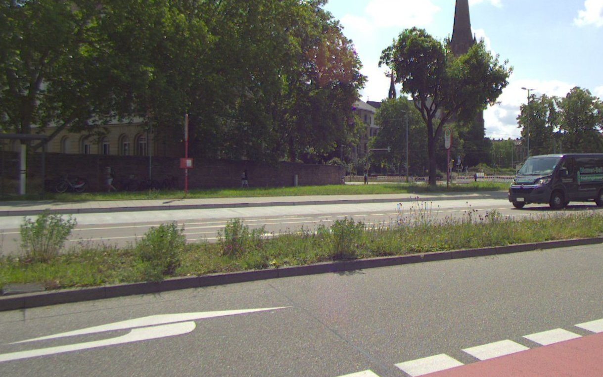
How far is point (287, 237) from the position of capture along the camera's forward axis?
8.27 meters

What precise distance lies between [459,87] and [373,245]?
26.6 m

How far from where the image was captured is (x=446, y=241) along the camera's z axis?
812 cm

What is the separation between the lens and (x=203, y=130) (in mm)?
39873

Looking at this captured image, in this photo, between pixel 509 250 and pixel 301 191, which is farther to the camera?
pixel 301 191

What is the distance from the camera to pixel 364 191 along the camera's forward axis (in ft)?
82.5

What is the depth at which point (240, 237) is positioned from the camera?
759cm

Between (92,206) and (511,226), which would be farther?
(92,206)

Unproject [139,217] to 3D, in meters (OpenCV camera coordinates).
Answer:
(-4.94, 0.86, 15.62)

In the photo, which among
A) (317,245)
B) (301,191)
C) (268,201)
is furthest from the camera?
(301,191)

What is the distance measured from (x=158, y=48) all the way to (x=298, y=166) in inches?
834

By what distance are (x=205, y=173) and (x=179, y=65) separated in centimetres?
991

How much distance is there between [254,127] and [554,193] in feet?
81.2

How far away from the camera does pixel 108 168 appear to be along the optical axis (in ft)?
101

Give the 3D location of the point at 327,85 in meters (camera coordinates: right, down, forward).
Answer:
(2.87, -10.71, 52.33)

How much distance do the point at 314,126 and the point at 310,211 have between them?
2734cm

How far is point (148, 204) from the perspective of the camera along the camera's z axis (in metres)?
18.8

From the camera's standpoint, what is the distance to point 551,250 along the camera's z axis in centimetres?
803

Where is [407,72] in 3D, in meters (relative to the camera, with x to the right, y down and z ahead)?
(7.33, -7.65, 32.71)

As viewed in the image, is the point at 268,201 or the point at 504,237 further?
the point at 268,201

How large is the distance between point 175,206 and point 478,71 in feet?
74.2

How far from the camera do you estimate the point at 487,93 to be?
31324 mm

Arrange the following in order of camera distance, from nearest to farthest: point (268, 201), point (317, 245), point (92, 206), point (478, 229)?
1. point (317, 245)
2. point (478, 229)
3. point (92, 206)
4. point (268, 201)
